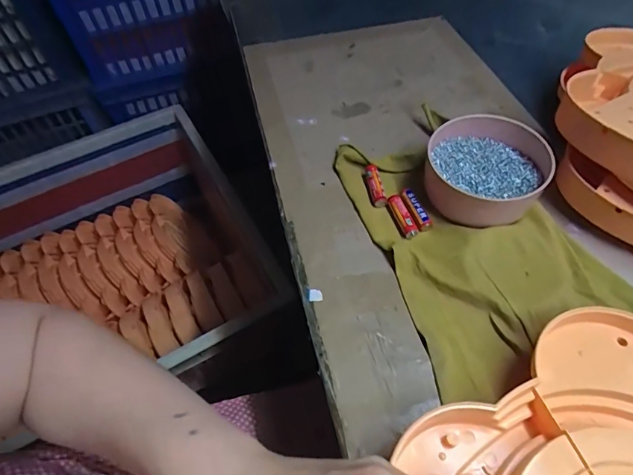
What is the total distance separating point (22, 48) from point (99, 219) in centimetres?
43.7

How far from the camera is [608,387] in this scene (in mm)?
296

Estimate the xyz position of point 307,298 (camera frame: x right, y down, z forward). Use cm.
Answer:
(-0.8, 5.4, 37.3)

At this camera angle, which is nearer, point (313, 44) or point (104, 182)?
point (313, 44)

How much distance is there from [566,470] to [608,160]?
245 mm

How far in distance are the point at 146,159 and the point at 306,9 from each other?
560mm

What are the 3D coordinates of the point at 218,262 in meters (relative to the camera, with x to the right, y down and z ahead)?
(-0.222, 0.056, 0.955)

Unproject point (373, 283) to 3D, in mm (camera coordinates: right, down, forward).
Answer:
(51, 41, 379)

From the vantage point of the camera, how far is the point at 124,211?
42.97 inches

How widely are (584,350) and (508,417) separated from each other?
78mm

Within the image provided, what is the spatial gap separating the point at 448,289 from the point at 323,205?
14.8cm

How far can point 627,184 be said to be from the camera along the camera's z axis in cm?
35.0

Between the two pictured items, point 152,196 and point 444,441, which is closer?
point 444,441

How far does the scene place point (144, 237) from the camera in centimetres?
101.9

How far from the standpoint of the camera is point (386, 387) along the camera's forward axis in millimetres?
324

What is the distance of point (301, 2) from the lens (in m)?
0.73

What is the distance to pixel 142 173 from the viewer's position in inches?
42.00

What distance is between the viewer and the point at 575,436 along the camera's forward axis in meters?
0.27

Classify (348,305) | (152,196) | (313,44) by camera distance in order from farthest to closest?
(152,196), (313,44), (348,305)

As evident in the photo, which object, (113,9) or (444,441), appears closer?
(444,441)

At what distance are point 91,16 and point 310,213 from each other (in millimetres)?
885

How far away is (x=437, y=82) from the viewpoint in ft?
1.79

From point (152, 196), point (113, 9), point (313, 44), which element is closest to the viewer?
point (313, 44)
